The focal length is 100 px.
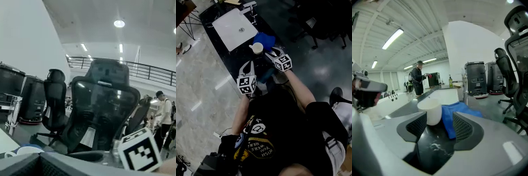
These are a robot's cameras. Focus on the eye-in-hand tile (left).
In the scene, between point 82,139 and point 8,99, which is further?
point 8,99

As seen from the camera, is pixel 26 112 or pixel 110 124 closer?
pixel 110 124

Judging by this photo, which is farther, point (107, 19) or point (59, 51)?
point (107, 19)

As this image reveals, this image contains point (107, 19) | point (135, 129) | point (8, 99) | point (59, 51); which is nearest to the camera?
point (8, 99)

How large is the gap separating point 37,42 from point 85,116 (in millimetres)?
2559

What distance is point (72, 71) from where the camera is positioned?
23.578 ft

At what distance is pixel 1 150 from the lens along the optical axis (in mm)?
319

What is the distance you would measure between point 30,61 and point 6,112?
4.912 feet

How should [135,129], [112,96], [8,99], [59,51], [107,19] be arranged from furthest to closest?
[107,19]
[59,51]
[135,129]
[8,99]
[112,96]

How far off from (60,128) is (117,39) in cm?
648.6

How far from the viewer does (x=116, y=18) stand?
202.33 inches

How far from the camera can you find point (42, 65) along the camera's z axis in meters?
2.817

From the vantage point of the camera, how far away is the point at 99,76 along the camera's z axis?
81.4 cm

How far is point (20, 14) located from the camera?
1.812m

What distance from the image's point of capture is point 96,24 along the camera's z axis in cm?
555.7

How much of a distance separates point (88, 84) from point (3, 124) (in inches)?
26.13

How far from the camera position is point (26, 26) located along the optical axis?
2.046 meters

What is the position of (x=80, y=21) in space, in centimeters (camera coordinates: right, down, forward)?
(-12.0, -346.3, 533.1)

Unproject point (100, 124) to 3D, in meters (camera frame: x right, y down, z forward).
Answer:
(0.114, 0.292, 0.884)

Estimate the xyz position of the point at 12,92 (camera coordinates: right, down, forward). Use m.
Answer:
(-1.158, 0.048, 1.365)

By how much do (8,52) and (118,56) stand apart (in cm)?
743.9

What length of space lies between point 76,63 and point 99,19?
3.081 m

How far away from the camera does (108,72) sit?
793 mm
